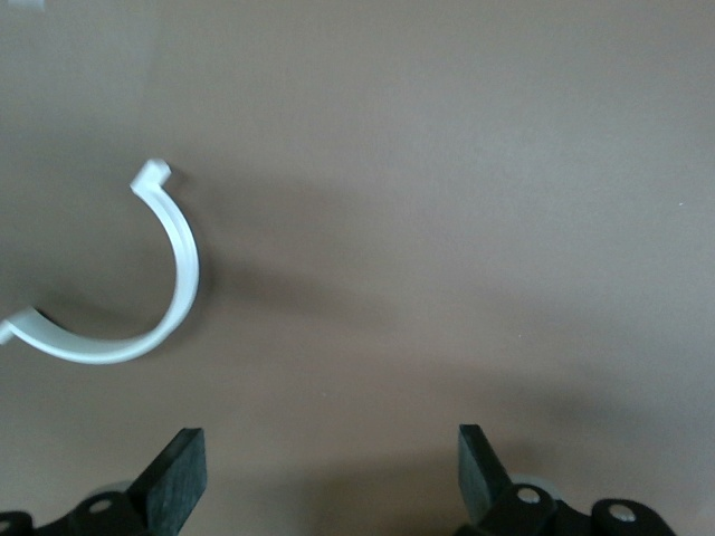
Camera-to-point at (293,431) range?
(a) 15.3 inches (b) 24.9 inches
(a)
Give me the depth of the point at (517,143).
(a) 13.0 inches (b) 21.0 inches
(a)
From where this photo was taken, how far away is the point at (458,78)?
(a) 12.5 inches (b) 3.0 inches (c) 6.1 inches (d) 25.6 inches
(a)
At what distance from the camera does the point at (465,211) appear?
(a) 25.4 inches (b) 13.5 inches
(b)
